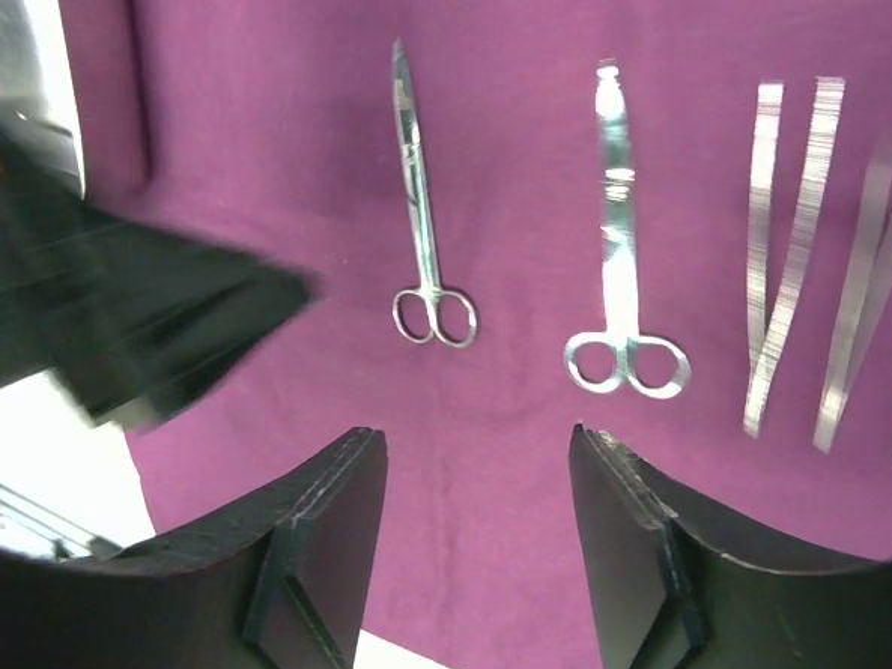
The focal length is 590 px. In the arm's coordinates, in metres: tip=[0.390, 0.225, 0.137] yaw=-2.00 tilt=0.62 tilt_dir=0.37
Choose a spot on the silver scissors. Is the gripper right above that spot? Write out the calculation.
Silver scissors: pixel (623, 339)
Going straight down, the gripper lands at: (606, 289)
Gap right in the picture: about 0.009 m
Gap up in the picture: about -0.021 m
Picture right, in the arm's axes = (cos(yaw), sin(yaw)) = (cos(-2.00), sin(-2.00)) = (-0.416, -0.909)
Picture up, in the arm's axes = (-sin(yaw), cos(yaw)) = (0.909, -0.416)
Move = gap right * picture right + gap up * picture up = 0.009 * (-0.416, -0.909) + (-0.021) * (0.909, -0.416) = (-0.023, 0.001) m
New position = tip + move = (0.390, 0.225) + (-0.023, 0.001) = (0.367, 0.226) m
Length of the move = sqrt((-0.023)^2 + 0.001^2) = 0.023 m
Lined up (within 0.02 m)? 0.023 >= 0.02, so no
